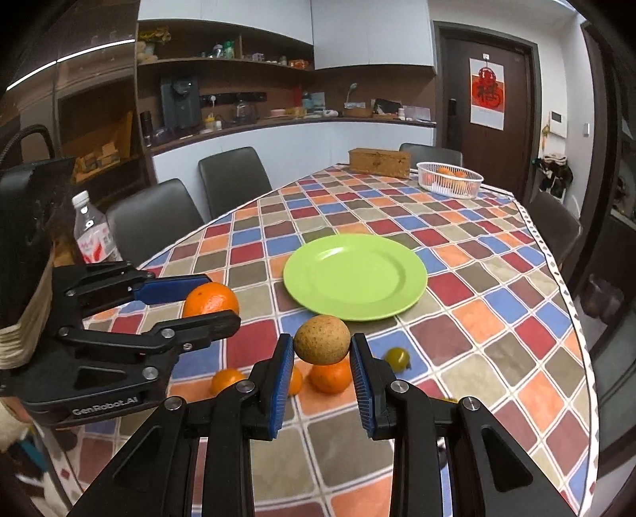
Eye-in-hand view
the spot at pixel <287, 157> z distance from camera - 153 centimeters
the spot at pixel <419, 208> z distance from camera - 63 centimeters
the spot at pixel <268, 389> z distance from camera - 8 centimeters
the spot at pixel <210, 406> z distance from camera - 7 centimeters
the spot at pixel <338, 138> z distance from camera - 189 centimeters
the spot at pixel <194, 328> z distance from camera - 12 centimeters
